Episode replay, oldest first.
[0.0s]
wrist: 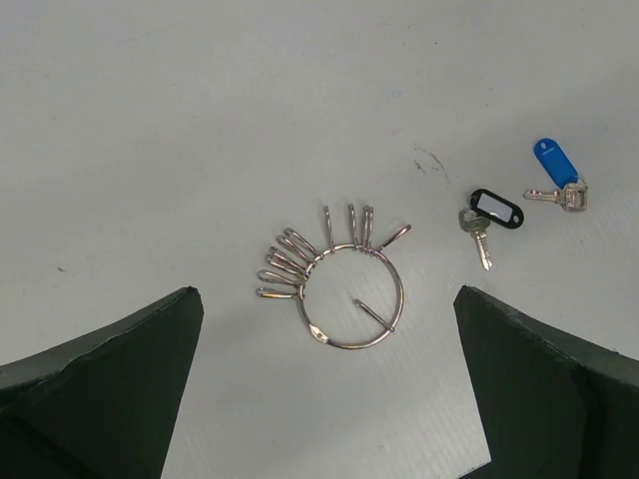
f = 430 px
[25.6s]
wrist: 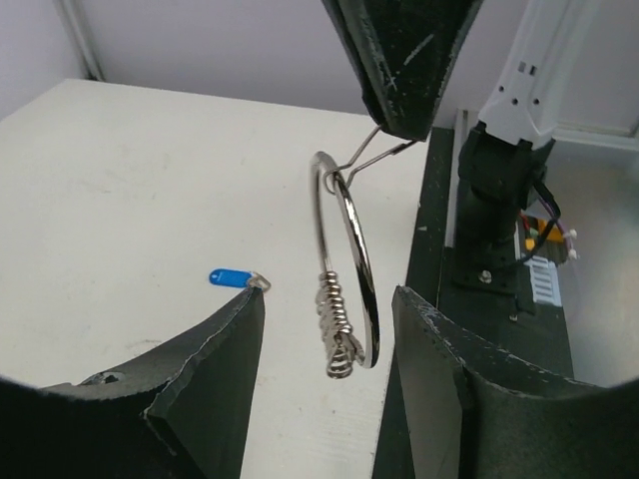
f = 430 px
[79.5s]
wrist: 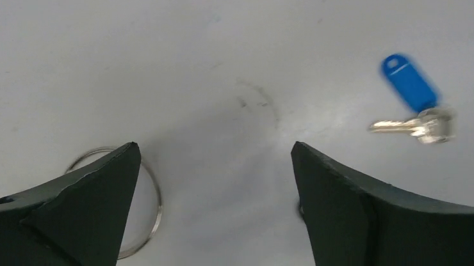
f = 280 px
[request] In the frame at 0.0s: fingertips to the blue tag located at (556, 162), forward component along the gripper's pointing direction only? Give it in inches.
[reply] 8.3 inches ahead.
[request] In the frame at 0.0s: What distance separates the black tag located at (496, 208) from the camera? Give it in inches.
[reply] Somewhere near 14.1 inches.
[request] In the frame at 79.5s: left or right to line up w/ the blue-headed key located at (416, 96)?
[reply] Right, judging by the image.
